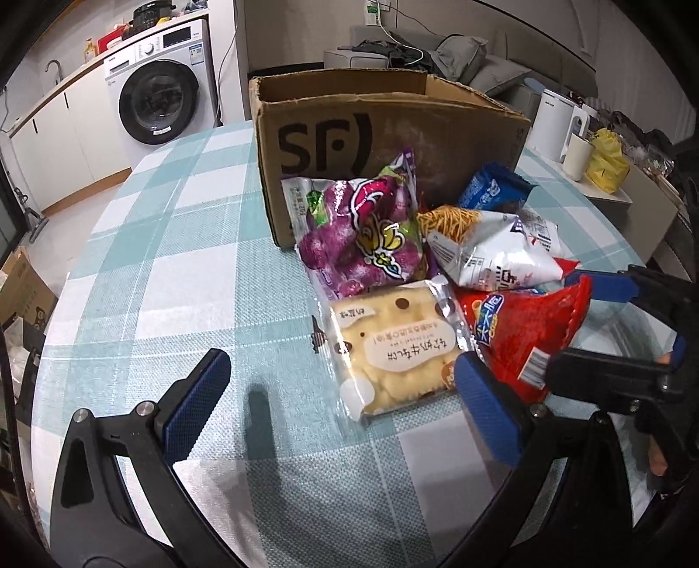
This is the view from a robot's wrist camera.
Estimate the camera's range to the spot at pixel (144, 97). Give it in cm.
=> 109.7 cm.
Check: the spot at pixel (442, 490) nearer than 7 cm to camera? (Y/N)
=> N.
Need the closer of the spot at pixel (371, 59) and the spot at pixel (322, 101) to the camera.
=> The spot at pixel (322, 101).
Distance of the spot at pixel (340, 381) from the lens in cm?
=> 14.4 cm.
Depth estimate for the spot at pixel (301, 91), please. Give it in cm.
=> 27.7 cm.
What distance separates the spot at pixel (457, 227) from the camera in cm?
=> 15.7 cm.
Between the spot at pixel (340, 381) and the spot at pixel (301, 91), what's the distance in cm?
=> 32.1 cm.
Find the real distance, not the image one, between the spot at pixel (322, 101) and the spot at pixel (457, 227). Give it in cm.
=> 11.7 cm.
